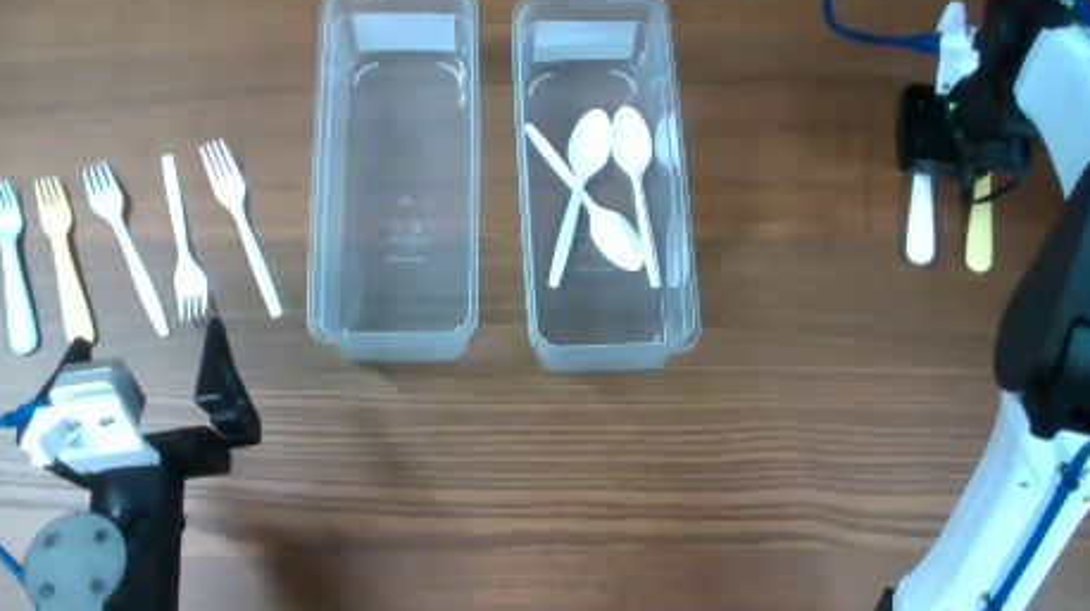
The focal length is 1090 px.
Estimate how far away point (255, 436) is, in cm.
73.3
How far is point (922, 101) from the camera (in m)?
0.88
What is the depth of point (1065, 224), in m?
0.55
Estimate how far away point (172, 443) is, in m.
0.68
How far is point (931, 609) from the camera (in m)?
0.66
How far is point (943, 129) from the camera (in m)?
0.85
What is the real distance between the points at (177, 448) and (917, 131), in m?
0.61
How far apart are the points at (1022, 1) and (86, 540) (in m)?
0.67
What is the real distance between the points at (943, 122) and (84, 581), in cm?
69.4
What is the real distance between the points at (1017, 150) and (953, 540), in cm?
36.9
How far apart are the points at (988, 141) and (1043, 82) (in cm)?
15.8
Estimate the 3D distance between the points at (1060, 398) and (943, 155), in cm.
36.1
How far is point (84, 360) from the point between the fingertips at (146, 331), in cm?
4.9
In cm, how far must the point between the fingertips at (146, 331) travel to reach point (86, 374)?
5.3
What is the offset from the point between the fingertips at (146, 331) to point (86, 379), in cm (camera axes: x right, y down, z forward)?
-4.3, 3.3, 0.5
